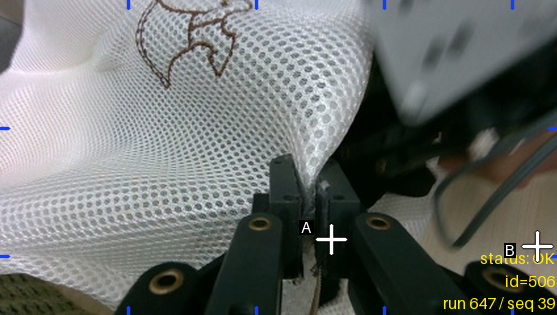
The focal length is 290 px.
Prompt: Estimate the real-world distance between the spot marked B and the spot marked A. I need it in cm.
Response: 22.1 cm

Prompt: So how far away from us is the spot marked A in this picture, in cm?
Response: 7.6 cm

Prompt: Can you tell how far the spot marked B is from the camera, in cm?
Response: 20.4 cm

